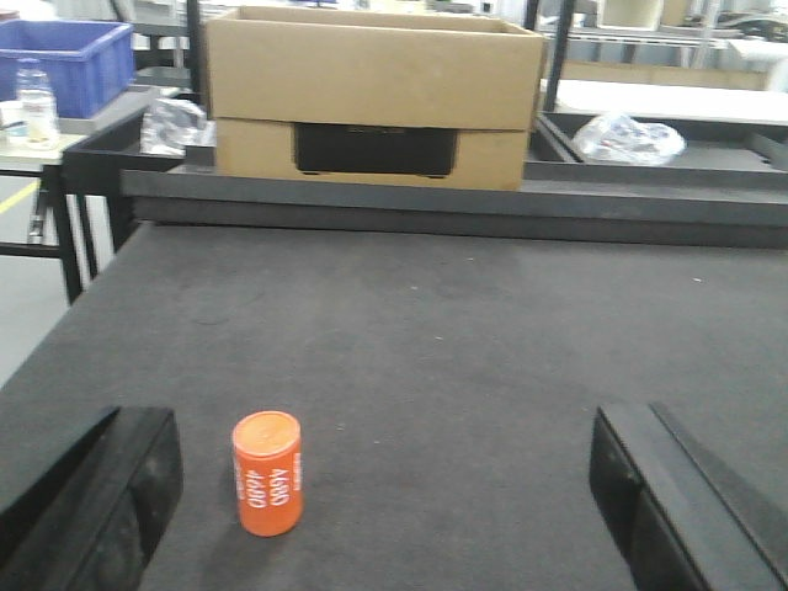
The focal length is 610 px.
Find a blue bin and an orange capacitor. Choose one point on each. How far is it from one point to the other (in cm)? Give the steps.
Blue bin: pixel (86, 58), depth ≈ 139.9 cm
Orange capacitor: pixel (266, 437), depth ≈ 42.4 cm
Offset across the image ≈ 84.4 cm
Depth offset = 139.9 - 42.4 = 97.5 cm
Distance = √(offset across the image² + depth offset²) = √(84.4² + 97.5²) = 129.0 cm
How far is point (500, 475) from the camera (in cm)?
50.8
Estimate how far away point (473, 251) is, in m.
0.885
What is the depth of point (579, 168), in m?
1.163
